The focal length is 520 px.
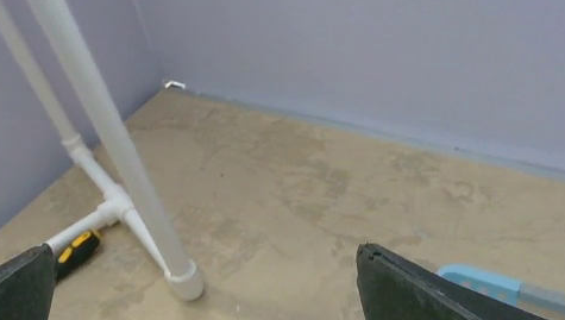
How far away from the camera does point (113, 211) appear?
0.70 meters

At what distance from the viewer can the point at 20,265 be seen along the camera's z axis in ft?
0.37

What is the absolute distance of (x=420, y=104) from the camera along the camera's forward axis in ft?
2.43

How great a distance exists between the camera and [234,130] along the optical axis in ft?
2.75

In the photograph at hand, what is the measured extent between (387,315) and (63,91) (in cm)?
82.4

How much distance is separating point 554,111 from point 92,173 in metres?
0.63

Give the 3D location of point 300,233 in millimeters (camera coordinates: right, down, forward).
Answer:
(20, 92, 654)

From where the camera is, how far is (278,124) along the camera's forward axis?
0.83 meters

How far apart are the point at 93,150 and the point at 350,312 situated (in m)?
0.53

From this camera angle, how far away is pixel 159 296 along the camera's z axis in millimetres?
611

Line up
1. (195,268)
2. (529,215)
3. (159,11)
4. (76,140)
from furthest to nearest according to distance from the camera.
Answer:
(159,11) > (76,140) > (529,215) > (195,268)

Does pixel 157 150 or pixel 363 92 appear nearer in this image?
pixel 363 92

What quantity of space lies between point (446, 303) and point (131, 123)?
2.863 ft

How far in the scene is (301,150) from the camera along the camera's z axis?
773 millimetres

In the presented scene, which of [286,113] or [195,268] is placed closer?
[195,268]

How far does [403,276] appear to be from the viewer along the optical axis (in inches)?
4.58

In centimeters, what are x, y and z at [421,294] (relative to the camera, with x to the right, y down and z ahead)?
(2.7, 2.7, 10.7)

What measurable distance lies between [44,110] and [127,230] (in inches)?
10.67

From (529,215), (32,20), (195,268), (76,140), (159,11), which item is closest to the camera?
(195,268)

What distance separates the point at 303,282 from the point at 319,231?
7.8 cm

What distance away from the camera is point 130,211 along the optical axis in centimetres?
69.0

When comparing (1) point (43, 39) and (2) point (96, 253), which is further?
(1) point (43, 39)

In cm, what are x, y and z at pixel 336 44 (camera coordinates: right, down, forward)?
(7.2, -16.3, 75.1)
